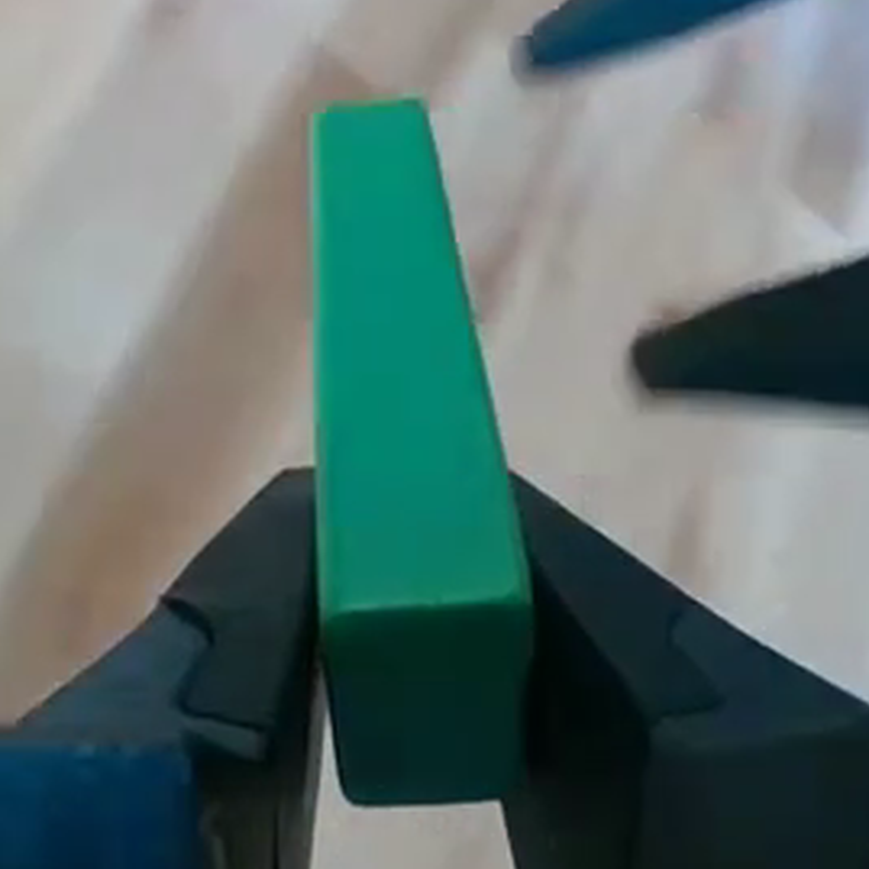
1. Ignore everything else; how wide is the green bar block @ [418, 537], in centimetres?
1.5 cm
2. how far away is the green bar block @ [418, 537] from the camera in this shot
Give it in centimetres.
7.7 cm
